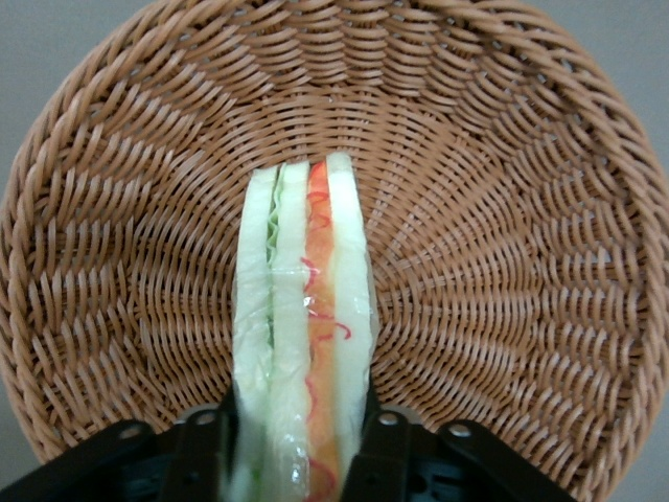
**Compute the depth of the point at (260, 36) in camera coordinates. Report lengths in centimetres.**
17 centimetres

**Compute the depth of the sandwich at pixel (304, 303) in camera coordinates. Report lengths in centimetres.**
14 centimetres

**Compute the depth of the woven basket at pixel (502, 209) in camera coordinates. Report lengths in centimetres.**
21 centimetres

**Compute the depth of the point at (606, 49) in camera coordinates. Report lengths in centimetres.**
21 centimetres

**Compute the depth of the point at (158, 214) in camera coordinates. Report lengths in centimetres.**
21 centimetres

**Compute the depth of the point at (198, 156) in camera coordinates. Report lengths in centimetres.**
20 centimetres

